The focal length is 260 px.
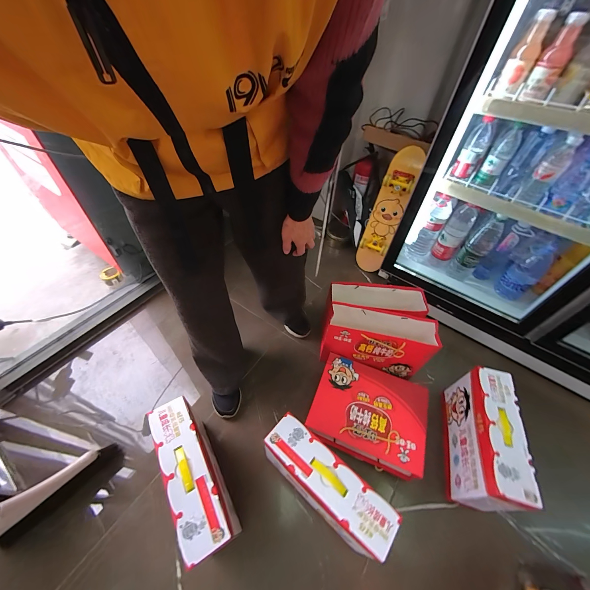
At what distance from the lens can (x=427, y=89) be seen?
3.605ft

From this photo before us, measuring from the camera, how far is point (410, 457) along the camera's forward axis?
29.23 inches

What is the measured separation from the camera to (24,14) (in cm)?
12.5

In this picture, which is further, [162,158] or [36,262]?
[36,262]

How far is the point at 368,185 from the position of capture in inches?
52.23

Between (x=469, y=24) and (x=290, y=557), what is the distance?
5.791 ft

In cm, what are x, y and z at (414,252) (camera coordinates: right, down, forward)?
(53.7, -18.9, 117.1)

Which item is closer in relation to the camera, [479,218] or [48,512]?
[48,512]

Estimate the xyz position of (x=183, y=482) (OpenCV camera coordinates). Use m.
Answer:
(-0.244, 0.412, 0.570)

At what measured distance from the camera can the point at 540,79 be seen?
27.05 inches

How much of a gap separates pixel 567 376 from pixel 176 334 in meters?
1.582

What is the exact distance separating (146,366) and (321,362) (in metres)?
0.687

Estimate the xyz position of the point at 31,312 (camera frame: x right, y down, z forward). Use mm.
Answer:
(-1130, 76, 1116)

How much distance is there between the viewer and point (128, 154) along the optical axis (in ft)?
1.135

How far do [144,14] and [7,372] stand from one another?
1188 millimetres

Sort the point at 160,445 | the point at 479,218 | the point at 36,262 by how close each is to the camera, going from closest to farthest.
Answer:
the point at 160,445, the point at 479,218, the point at 36,262

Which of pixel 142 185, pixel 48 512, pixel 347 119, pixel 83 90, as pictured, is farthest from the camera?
pixel 48 512

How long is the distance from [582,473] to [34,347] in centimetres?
194.3

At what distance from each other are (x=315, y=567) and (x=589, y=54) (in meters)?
1.495

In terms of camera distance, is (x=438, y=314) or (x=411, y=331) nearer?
(x=411, y=331)

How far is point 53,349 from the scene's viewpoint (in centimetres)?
95.7

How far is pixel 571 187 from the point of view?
2.523 feet

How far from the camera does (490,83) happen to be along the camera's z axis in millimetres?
726
